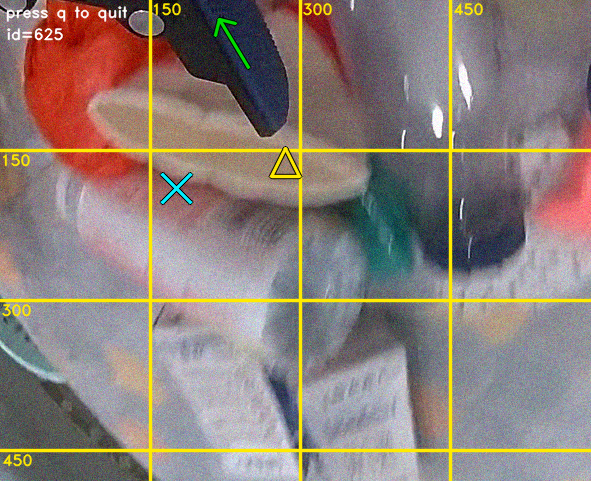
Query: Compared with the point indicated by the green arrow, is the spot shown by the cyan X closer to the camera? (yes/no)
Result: no
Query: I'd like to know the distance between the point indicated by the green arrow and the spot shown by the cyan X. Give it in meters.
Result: ~0.092 meters
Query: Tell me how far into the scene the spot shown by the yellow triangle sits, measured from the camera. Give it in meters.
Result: ~0.140 meters
